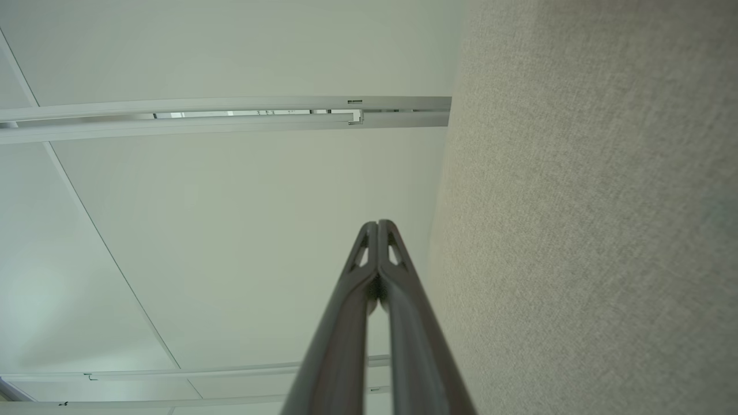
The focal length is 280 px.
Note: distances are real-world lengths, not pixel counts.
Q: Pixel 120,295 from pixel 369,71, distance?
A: Approx. 99.2 cm.
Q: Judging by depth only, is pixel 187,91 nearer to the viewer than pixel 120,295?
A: Yes.
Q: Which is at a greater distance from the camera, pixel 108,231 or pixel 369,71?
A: Pixel 108,231.
